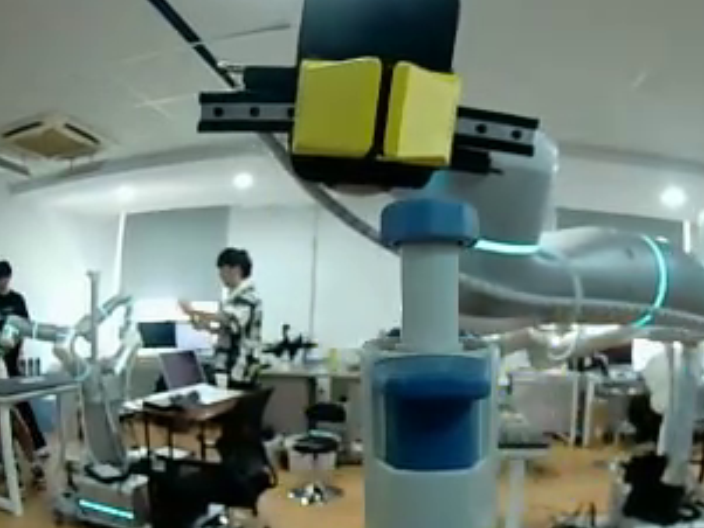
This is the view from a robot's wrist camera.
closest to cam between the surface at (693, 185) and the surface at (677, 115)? the surface at (677, 115)
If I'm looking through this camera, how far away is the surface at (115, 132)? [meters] 3.60m
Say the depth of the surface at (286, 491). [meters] 3.07m
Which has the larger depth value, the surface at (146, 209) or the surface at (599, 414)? the surface at (146, 209)
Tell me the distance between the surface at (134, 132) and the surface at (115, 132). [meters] 0.16m
